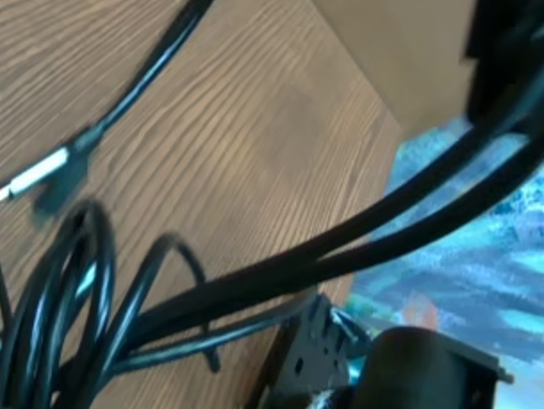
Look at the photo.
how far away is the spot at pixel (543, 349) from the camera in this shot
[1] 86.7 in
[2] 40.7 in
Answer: 2
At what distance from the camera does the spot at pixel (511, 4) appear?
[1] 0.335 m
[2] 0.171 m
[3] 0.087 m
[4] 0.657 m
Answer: 2
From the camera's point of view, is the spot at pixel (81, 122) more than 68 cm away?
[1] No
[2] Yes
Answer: 1
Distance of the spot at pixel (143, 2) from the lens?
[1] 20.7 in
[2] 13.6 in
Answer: 1
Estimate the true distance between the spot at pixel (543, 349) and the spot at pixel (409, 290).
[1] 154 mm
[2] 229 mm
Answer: 2
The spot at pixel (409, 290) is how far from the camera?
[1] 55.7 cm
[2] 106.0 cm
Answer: 2
